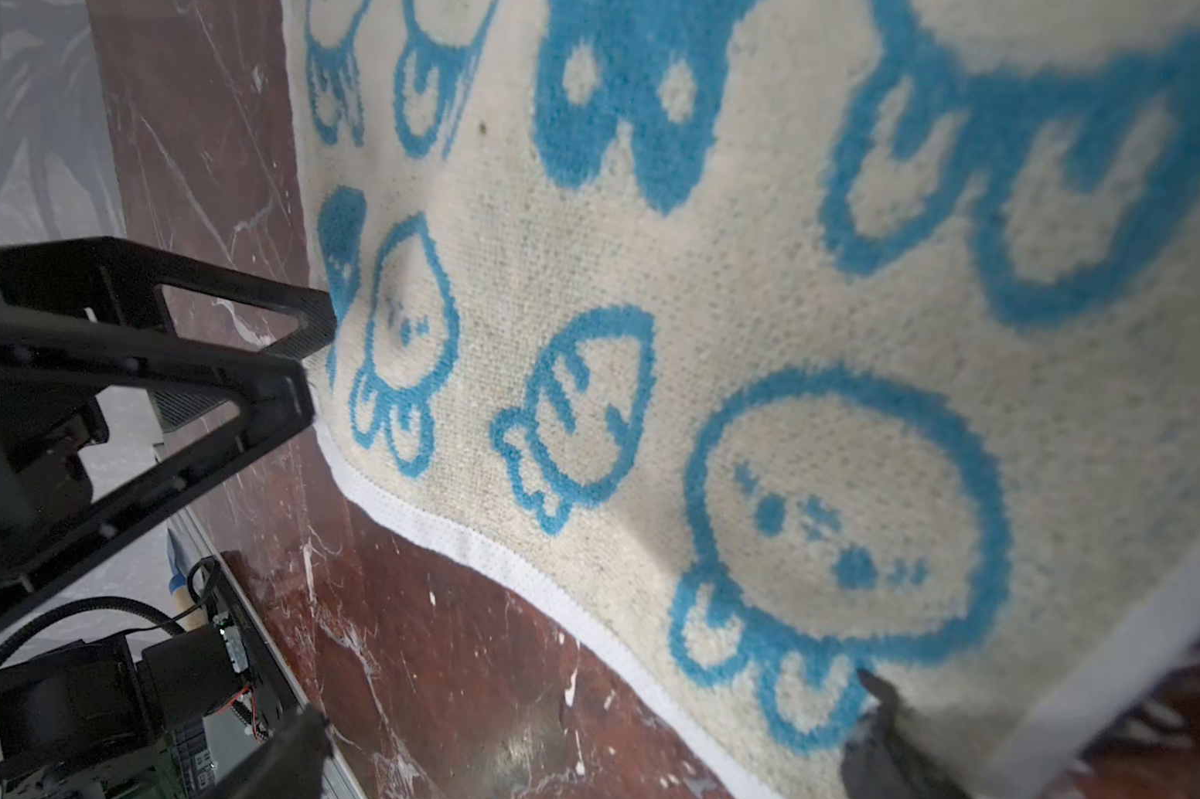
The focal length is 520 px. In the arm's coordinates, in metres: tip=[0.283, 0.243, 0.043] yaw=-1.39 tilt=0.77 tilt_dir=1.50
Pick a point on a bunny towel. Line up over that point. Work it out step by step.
Bunny towel: pixel (836, 287)
Going straight down, the gripper lands at: (672, 646)
Error right in the picture ~ 0.025 m
Error up in the picture ~ 0.074 m
Picture right, in the arm's axes = (cos(yaw), sin(yaw)) = (cos(-1.39), sin(-1.39)) = (0.180, -0.984)
Picture up, in the arm's axes = (-sin(yaw), cos(yaw)) = (0.984, 0.180)
Move = error right * picture right + error up * picture up = 0.025 * (0.180, -0.984) + 0.074 * (0.984, 0.180) = (0.077, -0.011) m
New position = tip + move = (0.283, 0.243) + (0.077, -0.011) = (0.360, 0.232) m
Distance to move = sqrt(0.077**2 + (-0.011)**2) = 0.078 m
Already lined up (within 0.02 m)? 0.078 >= 0.02, so no
